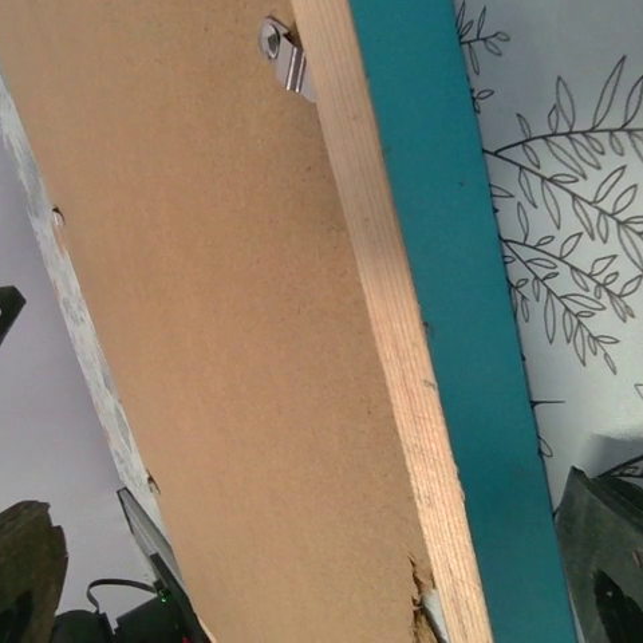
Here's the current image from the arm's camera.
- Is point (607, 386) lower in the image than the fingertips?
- No.
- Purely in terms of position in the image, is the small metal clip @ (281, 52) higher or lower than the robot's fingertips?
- Higher.
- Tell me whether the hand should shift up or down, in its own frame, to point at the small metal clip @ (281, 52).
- Up.
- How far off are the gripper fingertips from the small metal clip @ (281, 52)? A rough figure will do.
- About 93 mm.
